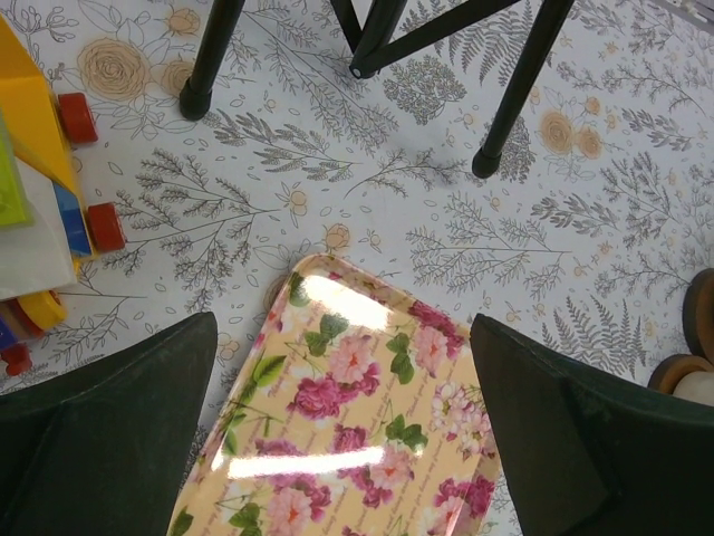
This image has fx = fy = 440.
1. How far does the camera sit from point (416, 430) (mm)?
321 millimeters
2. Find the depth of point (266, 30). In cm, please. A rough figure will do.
30 centimeters
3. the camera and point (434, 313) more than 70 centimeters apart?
no
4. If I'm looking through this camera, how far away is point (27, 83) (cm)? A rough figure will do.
22 centimeters
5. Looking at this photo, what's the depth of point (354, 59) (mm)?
296 millimeters
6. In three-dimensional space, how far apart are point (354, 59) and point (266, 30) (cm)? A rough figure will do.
7 centimeters
